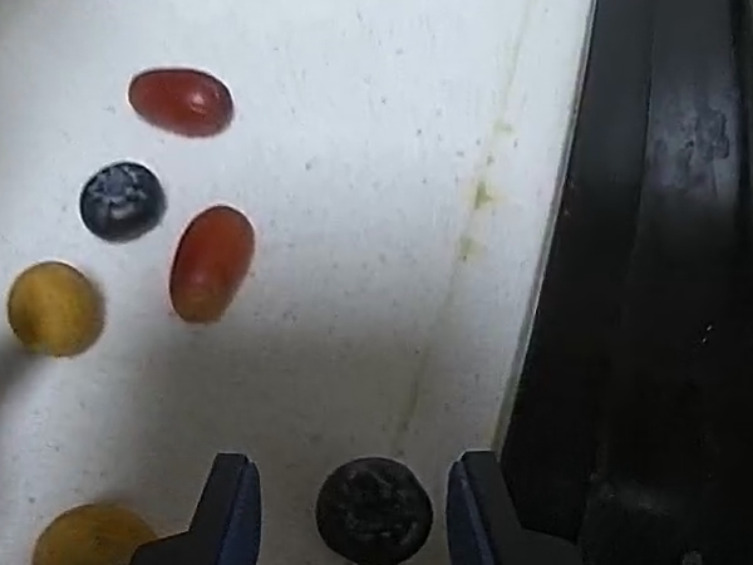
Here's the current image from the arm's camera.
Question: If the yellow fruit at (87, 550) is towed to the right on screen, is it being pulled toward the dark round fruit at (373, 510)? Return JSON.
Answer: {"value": "yes"}

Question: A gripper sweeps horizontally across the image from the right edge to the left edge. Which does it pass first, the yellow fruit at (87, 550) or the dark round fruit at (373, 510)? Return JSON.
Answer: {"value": "the dark round fruit"}

